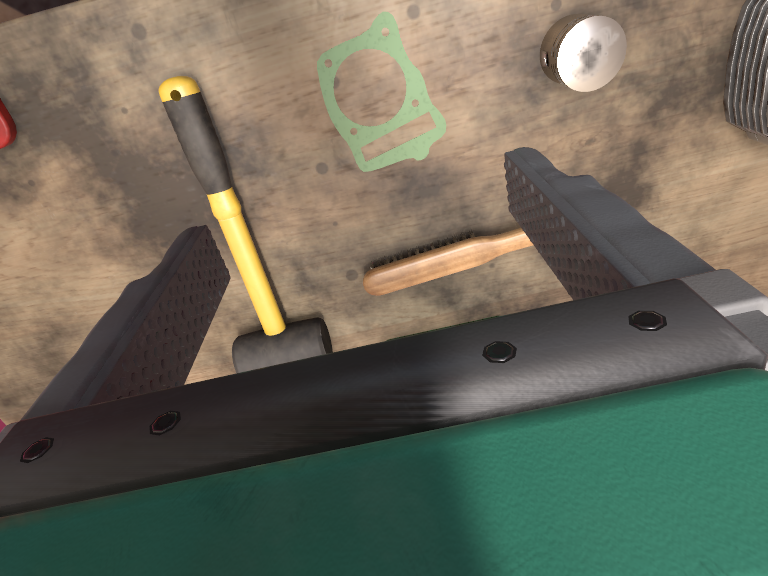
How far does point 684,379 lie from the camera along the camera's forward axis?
59 mm

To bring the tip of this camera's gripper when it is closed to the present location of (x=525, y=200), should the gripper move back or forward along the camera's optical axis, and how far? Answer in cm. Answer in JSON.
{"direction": "back", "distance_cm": 2.6}

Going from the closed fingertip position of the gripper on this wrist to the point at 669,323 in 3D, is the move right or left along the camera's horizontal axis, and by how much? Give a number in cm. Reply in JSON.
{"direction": "right", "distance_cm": 4.8}

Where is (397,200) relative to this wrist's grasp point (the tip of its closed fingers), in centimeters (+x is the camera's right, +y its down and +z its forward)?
(2.3, -6.2, 31.1)

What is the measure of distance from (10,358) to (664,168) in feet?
2.46

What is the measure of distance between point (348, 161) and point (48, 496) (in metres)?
0.43

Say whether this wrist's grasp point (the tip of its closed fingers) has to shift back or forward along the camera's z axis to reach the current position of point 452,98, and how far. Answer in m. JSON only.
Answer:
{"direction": "forward", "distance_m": 0.263}

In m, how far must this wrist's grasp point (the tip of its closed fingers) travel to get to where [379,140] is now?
0.30

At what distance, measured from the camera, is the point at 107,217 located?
48.8cm

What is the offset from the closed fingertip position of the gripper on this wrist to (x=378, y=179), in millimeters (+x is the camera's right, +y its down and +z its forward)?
(4, -81, 299)

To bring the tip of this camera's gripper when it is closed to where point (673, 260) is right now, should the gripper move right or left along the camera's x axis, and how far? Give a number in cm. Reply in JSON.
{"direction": "right", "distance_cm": 6.6}

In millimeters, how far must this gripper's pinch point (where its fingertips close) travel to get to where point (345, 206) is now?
318

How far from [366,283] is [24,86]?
13.73 inches

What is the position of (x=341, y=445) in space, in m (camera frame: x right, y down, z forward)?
(-0.005, 0.020, 0.062)

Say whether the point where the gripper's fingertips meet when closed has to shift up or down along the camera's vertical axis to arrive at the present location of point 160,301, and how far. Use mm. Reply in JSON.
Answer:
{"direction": "down", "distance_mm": 30}

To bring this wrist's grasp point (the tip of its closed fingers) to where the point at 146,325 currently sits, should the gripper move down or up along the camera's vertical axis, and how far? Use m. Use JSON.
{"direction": "down", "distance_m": 0.036}

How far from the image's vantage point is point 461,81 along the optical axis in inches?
17.31

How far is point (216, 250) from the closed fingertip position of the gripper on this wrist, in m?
0.06

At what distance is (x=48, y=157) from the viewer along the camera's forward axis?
0.46 metres

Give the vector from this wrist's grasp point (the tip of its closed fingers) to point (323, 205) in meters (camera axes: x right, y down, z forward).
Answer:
(-0.052, -0.057, 0.310)
